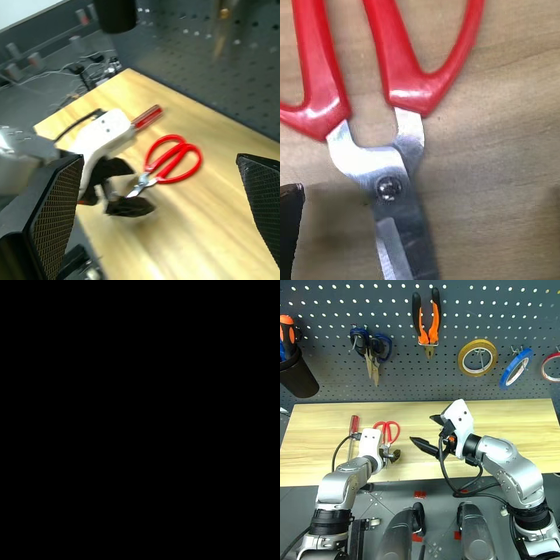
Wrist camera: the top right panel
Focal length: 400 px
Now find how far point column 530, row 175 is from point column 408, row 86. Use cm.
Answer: Roughly 4.4 cm.
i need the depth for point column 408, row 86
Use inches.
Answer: That's 4.3 in.
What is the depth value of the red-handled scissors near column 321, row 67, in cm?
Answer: Close to 10.6 cm.
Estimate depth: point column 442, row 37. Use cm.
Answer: 11.6 cm from the camera.
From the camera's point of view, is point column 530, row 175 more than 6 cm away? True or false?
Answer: True.
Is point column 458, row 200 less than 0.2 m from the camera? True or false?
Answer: True.
